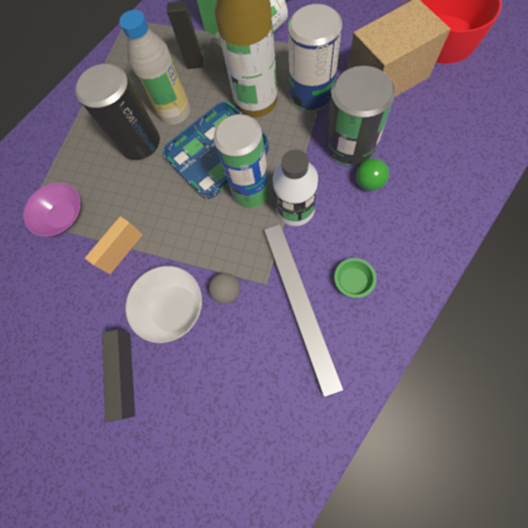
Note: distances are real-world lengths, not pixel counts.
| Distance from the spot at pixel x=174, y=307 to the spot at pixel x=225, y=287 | 8.2cm |
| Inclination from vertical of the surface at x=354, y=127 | 0 deg |
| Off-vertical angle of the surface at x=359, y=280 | 90 deg |
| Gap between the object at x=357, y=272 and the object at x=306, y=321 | 3.9cm |
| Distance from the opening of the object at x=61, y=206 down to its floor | 2.0cm |
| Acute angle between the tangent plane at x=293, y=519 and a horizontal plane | 0 deg |
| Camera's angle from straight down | 18 deg |
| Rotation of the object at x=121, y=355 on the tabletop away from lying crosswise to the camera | 80 deg |
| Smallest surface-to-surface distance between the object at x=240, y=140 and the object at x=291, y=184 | 1.4cm |
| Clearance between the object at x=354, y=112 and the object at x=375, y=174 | 0.8cm |
